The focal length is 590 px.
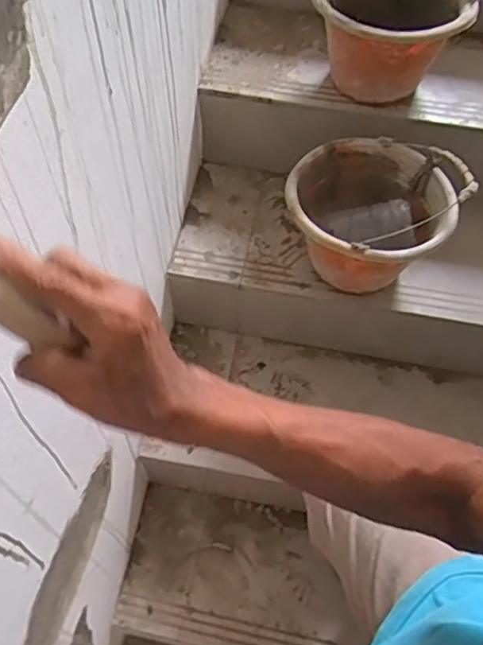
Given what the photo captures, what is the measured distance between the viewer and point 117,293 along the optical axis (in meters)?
0.341

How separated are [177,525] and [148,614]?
0.523 feet

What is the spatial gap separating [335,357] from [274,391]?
139 mm

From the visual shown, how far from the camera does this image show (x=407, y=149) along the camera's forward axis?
931mm

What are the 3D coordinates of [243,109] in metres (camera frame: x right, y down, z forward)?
(0.003, -0.372, 1.021)

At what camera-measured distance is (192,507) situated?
3.848 feet

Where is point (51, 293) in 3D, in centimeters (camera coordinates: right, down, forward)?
(-10.1, -1.5, 31.5)

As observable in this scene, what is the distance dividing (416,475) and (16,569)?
42.4 centimetres

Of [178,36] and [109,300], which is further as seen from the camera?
[178,36]

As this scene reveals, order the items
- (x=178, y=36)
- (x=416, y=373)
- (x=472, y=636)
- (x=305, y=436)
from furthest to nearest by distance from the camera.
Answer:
(x=416, y=373), (x=178, y=36), (x=472, y=636), (x=305, y=436)

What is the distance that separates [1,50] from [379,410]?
0.880 m

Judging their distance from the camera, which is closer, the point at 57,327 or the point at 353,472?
the point at 57,327

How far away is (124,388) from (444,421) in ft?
2.866

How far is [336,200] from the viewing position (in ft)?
3.414

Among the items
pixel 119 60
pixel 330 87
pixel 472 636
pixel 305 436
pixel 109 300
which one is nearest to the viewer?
pixel 109 300

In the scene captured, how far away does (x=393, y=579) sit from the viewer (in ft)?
1.949

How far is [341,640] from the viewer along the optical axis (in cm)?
106.1

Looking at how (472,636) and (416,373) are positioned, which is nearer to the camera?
(472,636)

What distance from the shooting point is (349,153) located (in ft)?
3.192

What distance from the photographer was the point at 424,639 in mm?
490

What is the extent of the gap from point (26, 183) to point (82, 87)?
0.440 feet

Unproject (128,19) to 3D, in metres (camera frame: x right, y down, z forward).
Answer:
(-0.124, -0.330, 0.635)

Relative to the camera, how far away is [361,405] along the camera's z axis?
1089 mm
